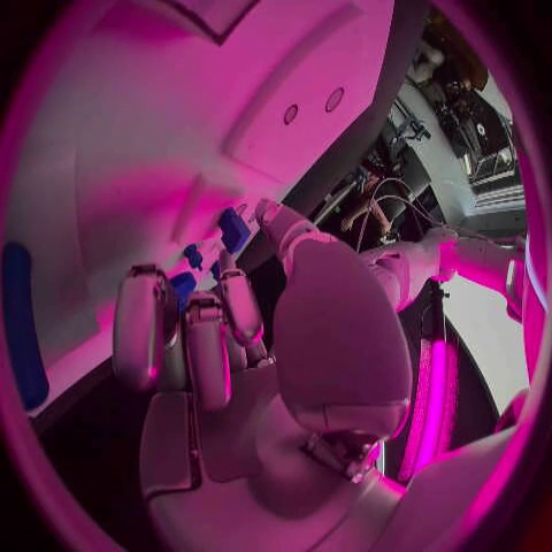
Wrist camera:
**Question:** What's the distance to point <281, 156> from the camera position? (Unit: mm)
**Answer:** From the lens, point <281, 156> is about 118 mm away.

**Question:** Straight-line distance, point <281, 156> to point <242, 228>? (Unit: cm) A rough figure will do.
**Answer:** Straight-line distance, point <281, 156> to point <242, 228>: 6 cm.

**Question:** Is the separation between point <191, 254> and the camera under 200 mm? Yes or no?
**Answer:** yes

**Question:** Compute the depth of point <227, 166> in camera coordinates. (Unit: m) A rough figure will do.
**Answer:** The distance between the lens and point <227, 166> is 0.09 m.

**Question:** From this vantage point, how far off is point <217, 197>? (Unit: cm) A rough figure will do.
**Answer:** The distance between the lens and point <217, 197> is 10 cm.

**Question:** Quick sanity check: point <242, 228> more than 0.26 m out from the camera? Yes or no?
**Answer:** no

